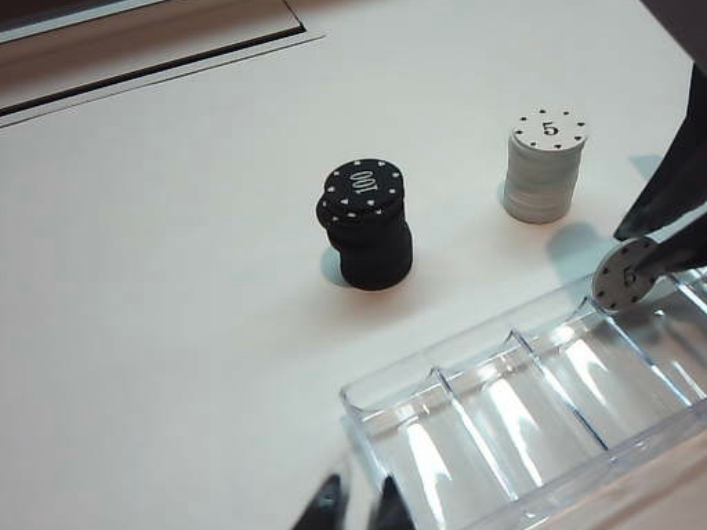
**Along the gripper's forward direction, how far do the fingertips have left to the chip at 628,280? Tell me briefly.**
About 17.7 cm, forward only.

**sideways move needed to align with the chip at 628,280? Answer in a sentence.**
That's 10.1 cm right.

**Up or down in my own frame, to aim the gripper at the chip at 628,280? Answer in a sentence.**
The gripper should go down.

